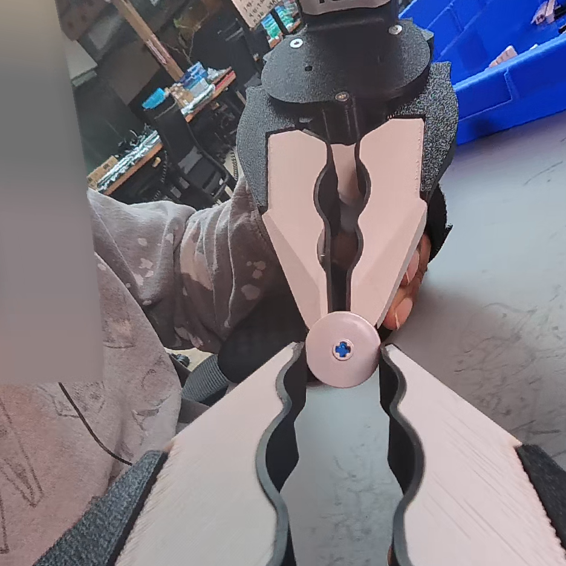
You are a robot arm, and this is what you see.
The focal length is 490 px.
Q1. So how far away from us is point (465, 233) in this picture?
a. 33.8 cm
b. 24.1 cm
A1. a.

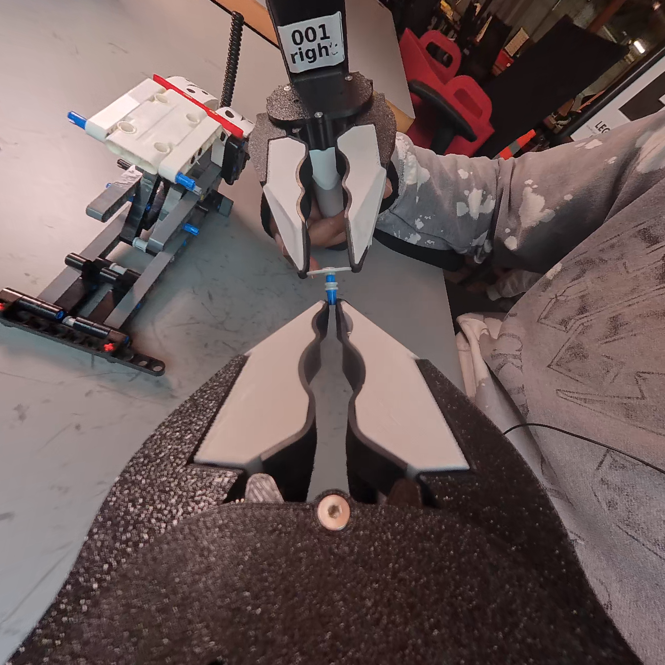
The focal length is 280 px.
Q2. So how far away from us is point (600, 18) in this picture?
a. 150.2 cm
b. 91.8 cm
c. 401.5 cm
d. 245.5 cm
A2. c.

